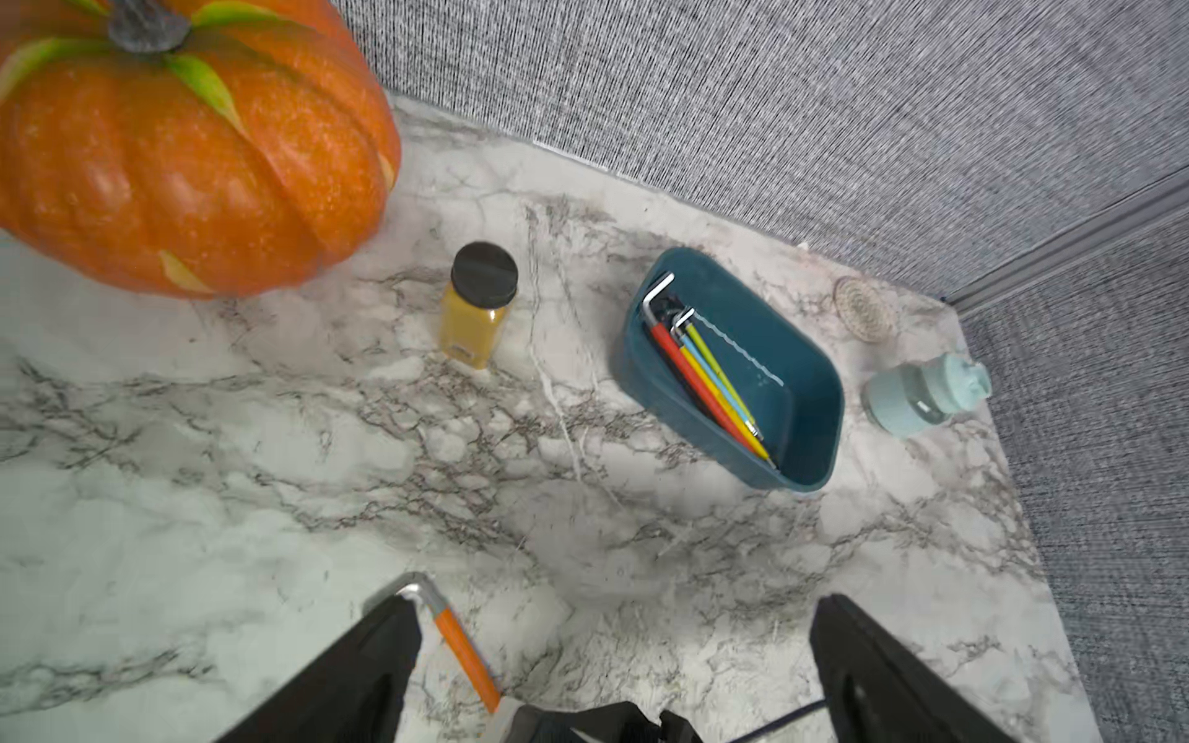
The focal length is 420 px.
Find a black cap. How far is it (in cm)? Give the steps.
Location: (485, 272)
Opposite edges: (452, 269), (517, 282)
Apparent size = √((517 - 452)² + (282 - 269)²) = 66 px
Physical size ≈ 4.1 cm
Depth = focal length · physical size / apparent size = 420 · 4.1 / 66 = 26.1 cm
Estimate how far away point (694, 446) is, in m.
0.416
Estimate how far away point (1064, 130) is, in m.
0.499
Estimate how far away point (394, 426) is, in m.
0.315
